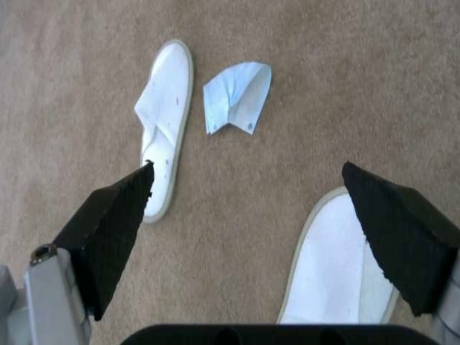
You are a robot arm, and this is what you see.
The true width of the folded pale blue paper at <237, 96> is 11 cm.
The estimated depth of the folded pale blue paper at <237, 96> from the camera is 37 cm.
